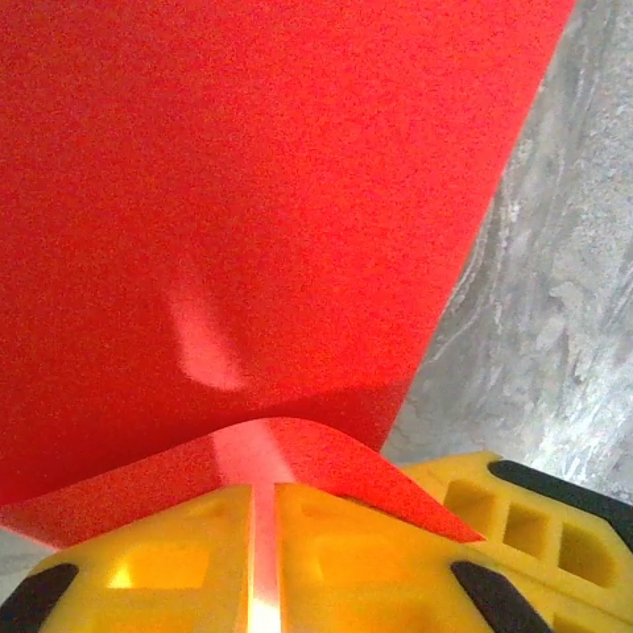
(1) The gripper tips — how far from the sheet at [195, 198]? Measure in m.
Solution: The fingertips are 0.058 m from the sheet at [195, 198].
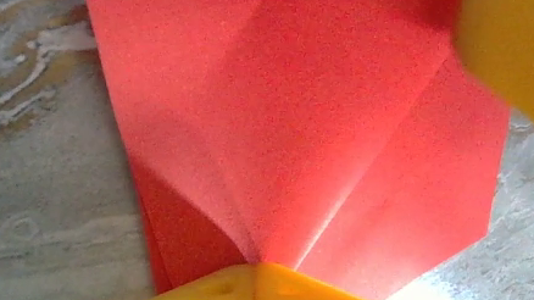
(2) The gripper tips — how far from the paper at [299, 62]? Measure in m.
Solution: The fingertips are 0.046 m from the paper at [299, 62].
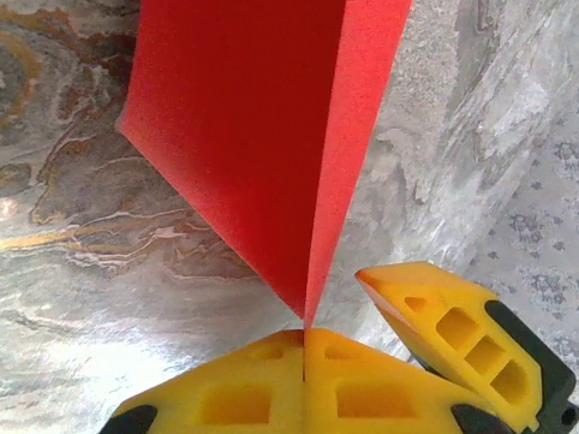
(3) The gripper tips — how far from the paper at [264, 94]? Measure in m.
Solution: The fingertips are 0.056 m from the paper at [264, 94].
